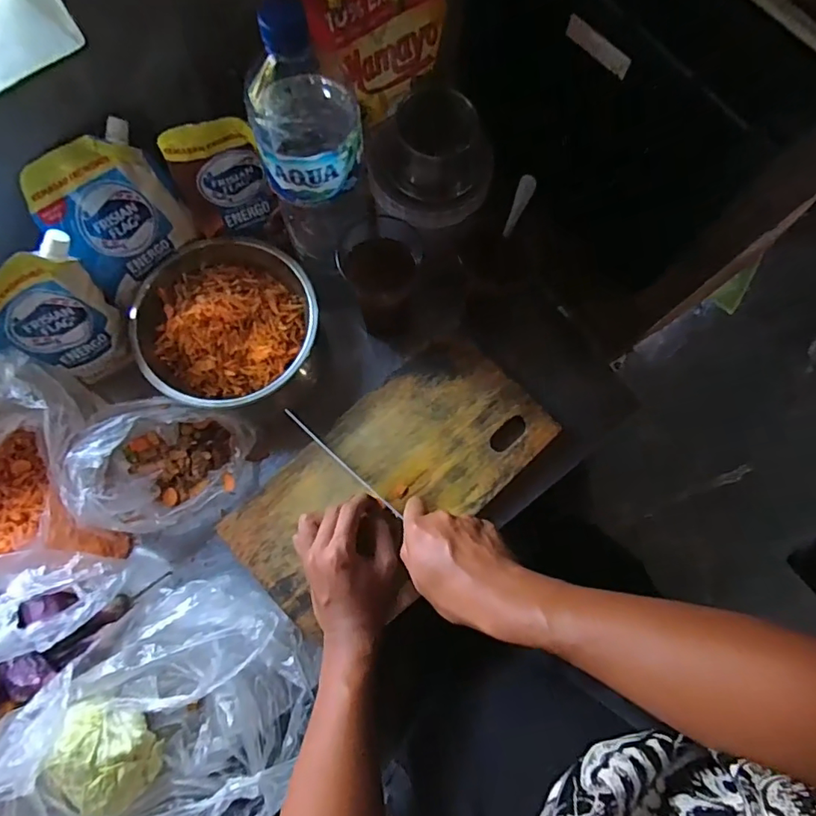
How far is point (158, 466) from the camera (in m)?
0.487
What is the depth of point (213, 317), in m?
0.532
